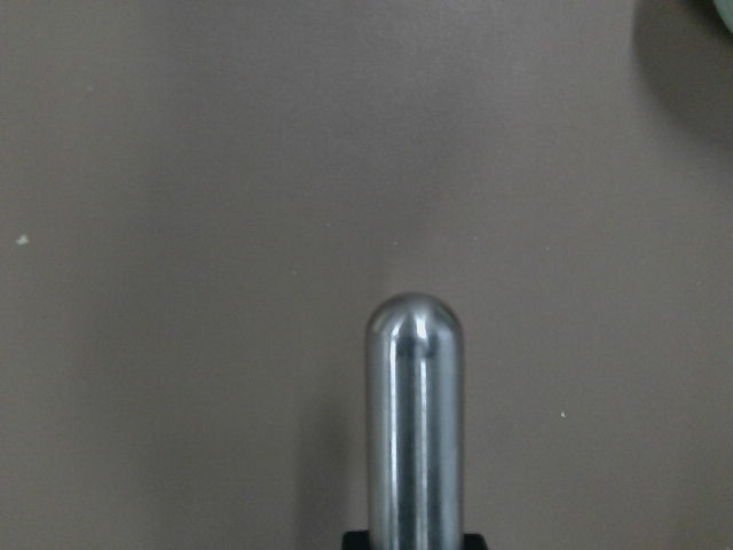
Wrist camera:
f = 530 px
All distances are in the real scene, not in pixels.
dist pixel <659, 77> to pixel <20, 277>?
32.7 centimetres
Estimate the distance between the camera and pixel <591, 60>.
25.5 centimetres
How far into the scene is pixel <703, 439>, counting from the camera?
27.3 centimetres
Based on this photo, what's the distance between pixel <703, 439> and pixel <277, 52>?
29.0 centimetres
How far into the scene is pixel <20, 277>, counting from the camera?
26.0 centimetres
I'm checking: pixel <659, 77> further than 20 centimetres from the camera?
yes
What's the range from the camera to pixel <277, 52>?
25.2 centimetres
